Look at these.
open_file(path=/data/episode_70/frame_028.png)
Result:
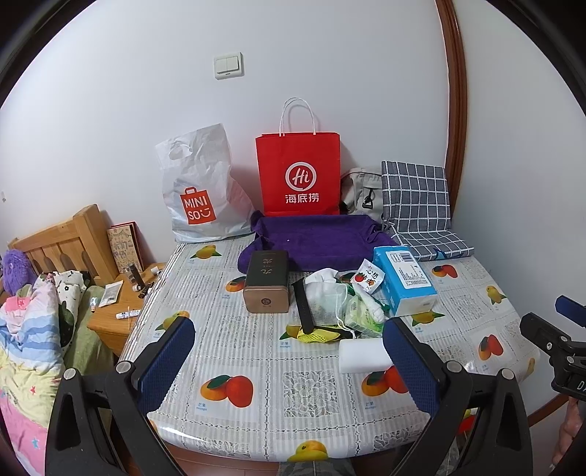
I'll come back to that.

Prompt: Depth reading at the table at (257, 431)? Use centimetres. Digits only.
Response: 23.7

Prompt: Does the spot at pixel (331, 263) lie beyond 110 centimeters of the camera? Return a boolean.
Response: false

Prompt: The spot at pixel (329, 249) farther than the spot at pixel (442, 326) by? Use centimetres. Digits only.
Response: 22.4

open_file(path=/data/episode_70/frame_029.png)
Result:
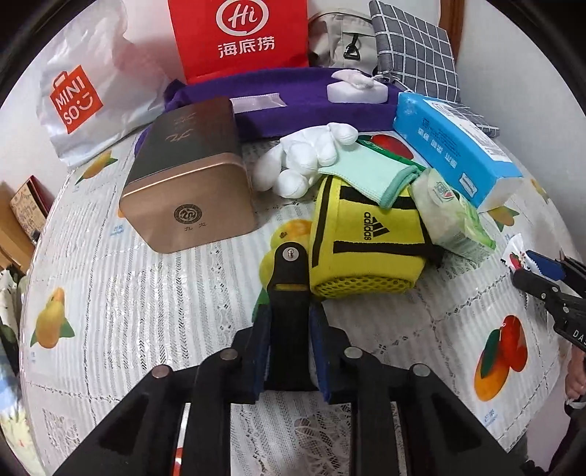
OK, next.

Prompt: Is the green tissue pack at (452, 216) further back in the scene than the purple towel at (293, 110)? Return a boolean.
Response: false

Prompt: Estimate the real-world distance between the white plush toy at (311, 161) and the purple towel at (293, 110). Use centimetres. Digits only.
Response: 9.9

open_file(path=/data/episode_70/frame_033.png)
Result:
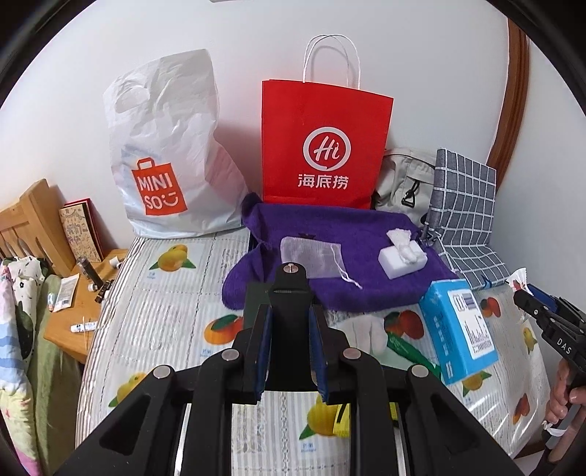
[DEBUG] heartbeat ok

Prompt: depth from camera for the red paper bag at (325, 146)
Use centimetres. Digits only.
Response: 35.6

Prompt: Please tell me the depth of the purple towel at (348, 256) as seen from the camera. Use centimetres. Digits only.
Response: 39.3

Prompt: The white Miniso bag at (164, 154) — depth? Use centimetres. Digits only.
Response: 25.7

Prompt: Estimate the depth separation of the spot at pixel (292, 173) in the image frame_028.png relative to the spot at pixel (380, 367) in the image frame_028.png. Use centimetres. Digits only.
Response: 29.4

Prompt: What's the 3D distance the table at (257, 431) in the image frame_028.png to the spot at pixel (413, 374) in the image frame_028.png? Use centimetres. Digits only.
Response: 27.3

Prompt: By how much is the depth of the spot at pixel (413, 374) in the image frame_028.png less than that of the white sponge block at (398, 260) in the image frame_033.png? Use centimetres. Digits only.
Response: 27.9

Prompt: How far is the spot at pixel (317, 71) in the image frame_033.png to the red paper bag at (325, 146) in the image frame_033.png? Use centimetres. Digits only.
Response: 18.9

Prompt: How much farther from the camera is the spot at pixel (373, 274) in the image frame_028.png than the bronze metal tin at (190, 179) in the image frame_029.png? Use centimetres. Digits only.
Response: 34.2

